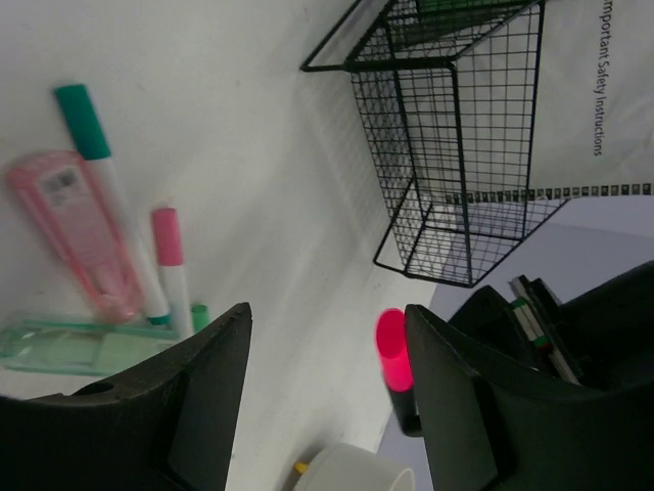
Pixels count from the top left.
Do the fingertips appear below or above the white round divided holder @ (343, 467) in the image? Above.
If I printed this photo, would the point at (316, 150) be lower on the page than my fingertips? No.
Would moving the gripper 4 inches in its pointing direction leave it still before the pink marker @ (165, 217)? No.
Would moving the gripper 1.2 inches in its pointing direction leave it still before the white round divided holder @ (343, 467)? No.
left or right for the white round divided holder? Right.
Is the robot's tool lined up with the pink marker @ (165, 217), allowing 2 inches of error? No.
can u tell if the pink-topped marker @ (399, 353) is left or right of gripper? Right.
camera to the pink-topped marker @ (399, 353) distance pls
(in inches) 7.1 inches.
